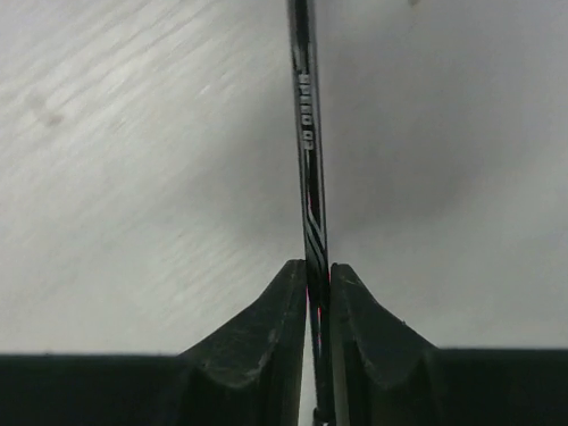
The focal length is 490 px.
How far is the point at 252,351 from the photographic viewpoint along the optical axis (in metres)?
0.08

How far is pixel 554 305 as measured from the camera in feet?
0.59

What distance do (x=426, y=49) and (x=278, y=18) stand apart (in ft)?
0.15

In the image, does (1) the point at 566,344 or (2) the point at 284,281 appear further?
(1) the point at 566,344

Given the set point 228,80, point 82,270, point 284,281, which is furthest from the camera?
point 82,270

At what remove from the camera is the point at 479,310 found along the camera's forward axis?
180 millimetres

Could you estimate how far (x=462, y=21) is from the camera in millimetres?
141

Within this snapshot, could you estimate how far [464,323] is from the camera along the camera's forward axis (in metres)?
0.18

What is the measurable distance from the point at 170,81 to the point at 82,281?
0.246 feet

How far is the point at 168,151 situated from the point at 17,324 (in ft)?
0.28

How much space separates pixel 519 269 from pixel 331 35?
0.11m

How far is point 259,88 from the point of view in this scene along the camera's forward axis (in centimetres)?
14.9

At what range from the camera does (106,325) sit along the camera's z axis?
17.9 centimetres

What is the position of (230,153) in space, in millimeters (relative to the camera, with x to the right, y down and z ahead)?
(-16, -18, 156)

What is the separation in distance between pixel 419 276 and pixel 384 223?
0.084 feet

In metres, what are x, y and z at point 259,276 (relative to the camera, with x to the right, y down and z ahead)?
(-0.008, 0.022, 0.173)

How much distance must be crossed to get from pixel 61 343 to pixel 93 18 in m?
0.11

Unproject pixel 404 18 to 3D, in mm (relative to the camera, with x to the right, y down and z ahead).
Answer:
(36, -57, 141)

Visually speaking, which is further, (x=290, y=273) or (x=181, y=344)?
(x=181, y=344)

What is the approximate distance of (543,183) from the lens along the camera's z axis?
0.16 metres

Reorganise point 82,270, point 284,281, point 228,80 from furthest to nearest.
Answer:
point 82,270, point 228,80, point 284,281

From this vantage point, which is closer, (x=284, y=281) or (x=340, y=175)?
(x=284, y=281)

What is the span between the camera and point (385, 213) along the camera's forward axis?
164mm
